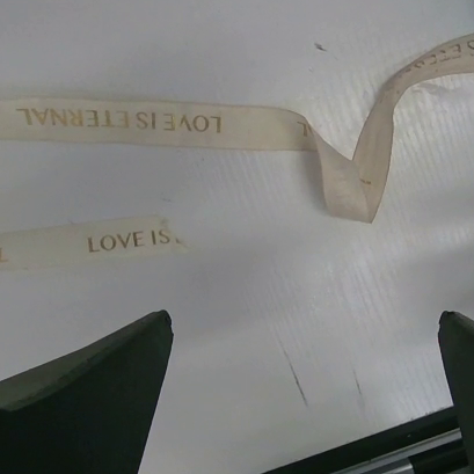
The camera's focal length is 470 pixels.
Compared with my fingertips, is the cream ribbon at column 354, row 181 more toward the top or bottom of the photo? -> The cream ribbon at column 354, row 181 is nearer the top of the photo than the fingertips.
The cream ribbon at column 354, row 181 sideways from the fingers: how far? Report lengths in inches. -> That's 1.2 inches right.
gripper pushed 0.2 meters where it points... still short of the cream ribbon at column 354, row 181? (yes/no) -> No.
